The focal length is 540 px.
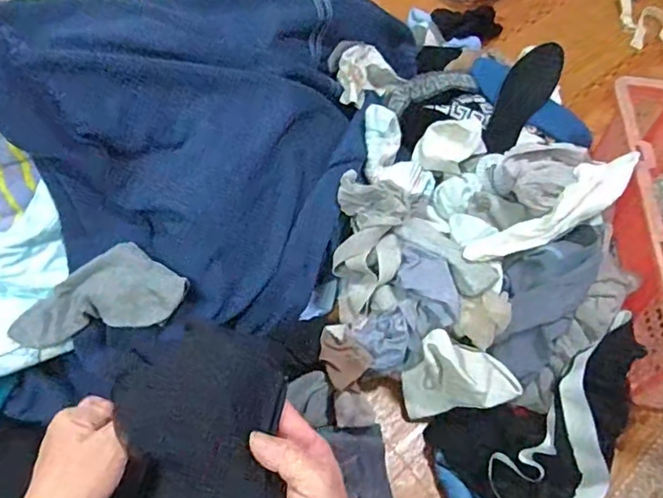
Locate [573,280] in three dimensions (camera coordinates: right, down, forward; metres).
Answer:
(0.269, 0.034, 0.607)

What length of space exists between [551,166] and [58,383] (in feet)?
2.123

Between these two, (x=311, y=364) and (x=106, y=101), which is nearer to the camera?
(x=106, y=101)

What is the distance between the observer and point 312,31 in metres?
0.739

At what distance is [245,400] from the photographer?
1.992 feet

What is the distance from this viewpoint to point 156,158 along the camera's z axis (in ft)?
1.899

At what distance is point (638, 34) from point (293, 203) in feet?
2.767

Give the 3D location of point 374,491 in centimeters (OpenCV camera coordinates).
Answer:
(4.7, 26.4, 59.1)

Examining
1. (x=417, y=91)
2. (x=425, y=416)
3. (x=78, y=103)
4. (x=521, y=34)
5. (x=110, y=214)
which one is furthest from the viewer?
(x=521, y=34)

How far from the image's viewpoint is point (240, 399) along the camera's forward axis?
60.7 cm

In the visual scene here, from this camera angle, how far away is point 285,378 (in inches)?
24.38

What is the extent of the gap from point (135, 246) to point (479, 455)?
454 mm

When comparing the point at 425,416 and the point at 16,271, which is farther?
the point at 425,416

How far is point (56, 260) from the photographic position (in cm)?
58.0

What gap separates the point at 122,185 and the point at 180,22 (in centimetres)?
21.2

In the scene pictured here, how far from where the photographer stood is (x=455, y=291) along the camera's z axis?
0.640m

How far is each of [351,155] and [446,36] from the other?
16.12 inches

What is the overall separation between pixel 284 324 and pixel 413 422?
0.195 metres

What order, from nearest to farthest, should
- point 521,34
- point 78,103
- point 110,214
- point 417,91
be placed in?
point 78,103, point 110,214, point 417,91, point 521,34

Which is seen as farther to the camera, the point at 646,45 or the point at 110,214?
the point at 646,45

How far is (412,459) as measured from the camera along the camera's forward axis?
636mm

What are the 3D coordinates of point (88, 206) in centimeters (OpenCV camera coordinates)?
(-26.4, -4.6, 57.1)

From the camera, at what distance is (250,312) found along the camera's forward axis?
637 millimetres
